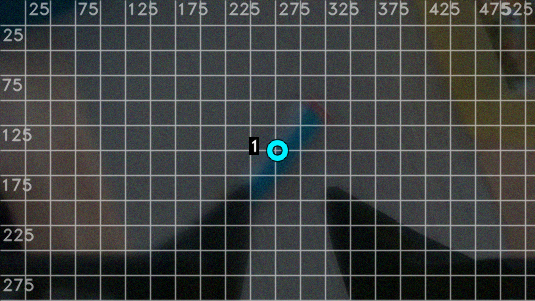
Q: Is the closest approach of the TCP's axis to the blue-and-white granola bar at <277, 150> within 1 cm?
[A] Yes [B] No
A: [B]
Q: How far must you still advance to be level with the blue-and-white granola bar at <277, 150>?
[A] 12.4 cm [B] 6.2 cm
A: [A]
